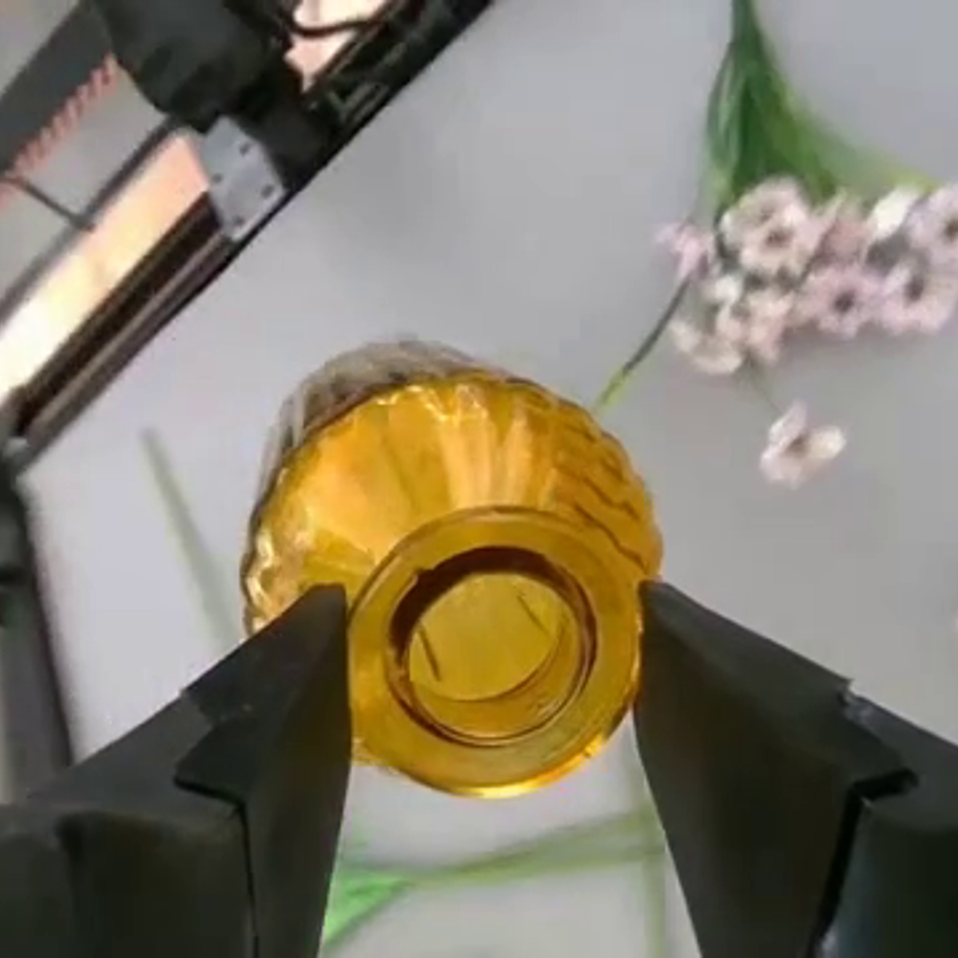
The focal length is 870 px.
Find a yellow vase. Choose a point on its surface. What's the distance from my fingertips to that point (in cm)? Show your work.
Where the fingertips would meet: pixel (496, 638), depth ≈ 11.0 cm
Yellow vase: pixel (453, 493), depth ≈ 10.7 cm
Ahead = object depth − fingertip depth = 10.7 − 11.0 = -0.3 cm
Right of the fingertips ≈ -0.5 cm
Down from the fingertips ≈ -1.8 cm
Distance = √(ahead² + right² + down²) = √((-0.3)² + (-0.5)² + (-1.8)²) = 1.9 cm
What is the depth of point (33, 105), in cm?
283.5
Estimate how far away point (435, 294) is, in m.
0.509
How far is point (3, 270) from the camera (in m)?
2.656
